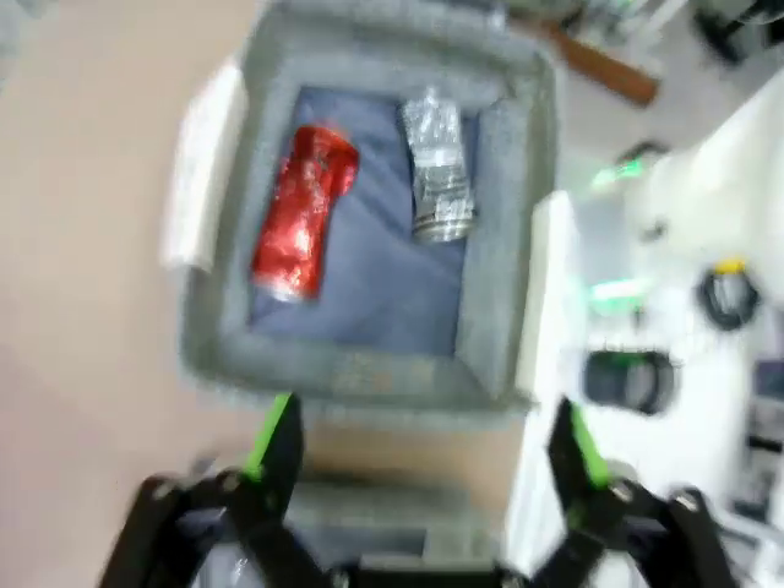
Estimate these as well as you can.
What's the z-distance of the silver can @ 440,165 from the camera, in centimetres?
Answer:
32.9 cm
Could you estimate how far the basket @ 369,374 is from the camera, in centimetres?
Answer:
31.6 cm
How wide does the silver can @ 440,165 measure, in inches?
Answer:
1.7 in
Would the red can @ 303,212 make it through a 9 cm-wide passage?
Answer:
Yes
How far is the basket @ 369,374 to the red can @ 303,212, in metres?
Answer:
0.123 m
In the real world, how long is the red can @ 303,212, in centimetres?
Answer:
12.9 cm
